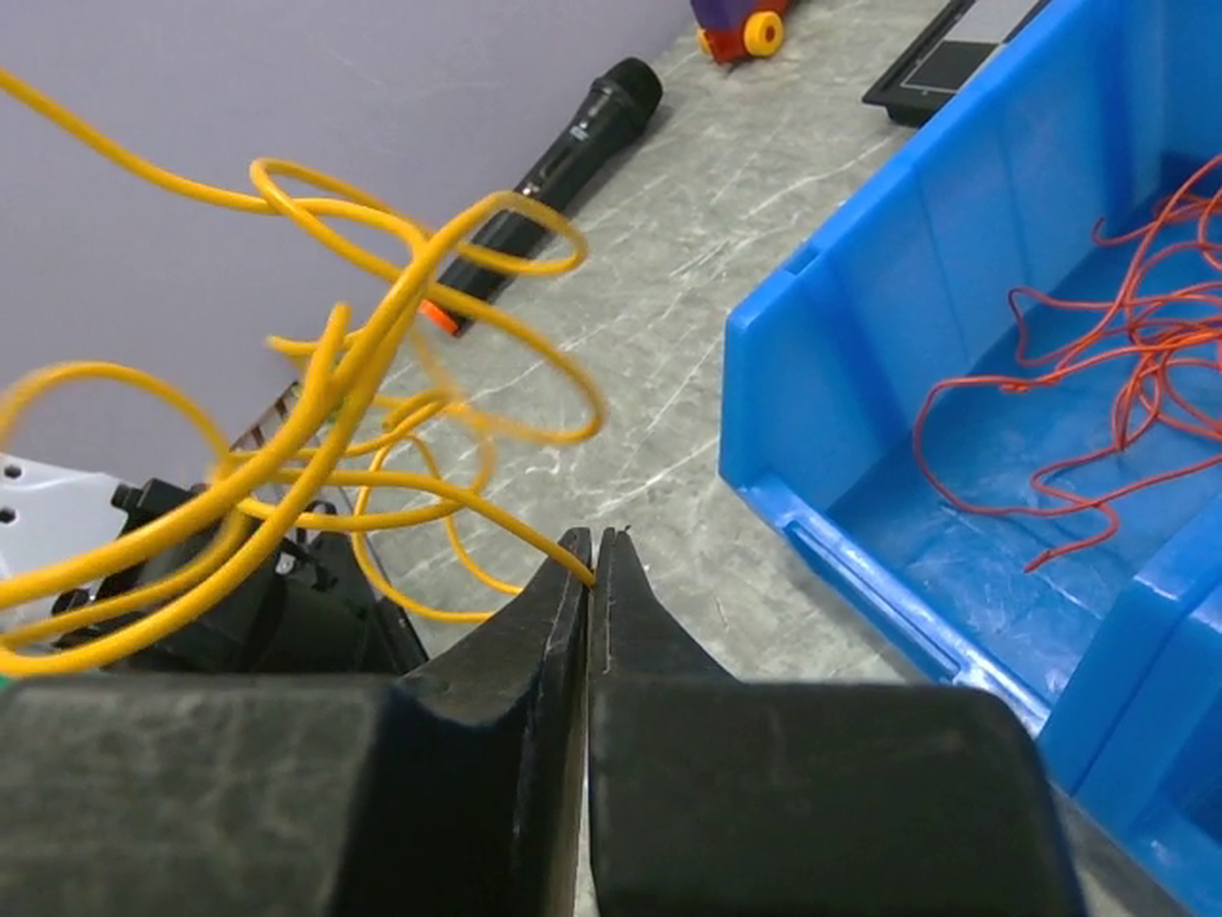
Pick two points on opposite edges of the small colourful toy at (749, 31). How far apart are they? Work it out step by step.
Real span ≈ 6.1 cm
Endpoints: (697, 31), (783, 31)
Span in pixels = 783 - 697 = 86 px
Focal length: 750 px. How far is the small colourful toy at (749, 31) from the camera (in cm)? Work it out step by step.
Distance from the camera = focal length · real span / span in pixels = 750 · 6.1 / 86 = 53.2 cm
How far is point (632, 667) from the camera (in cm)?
8.0
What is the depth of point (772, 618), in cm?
30.9
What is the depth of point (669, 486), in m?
0.373
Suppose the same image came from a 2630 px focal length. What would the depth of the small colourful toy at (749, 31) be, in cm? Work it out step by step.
Distance from the camera = focal length · real span / span in pixels = 2630 · 6.1 / 86 = 186.5 cm
